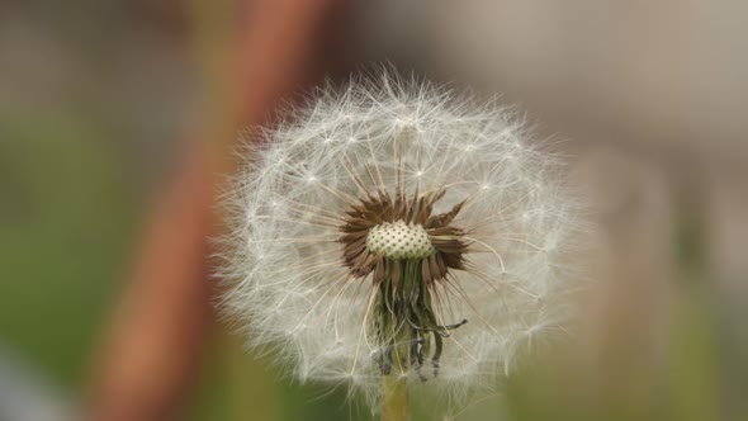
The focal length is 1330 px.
- Give your best guess for how wide the brown seed cluster at pixel x=406, y=217 is.
- 0.014 meters.
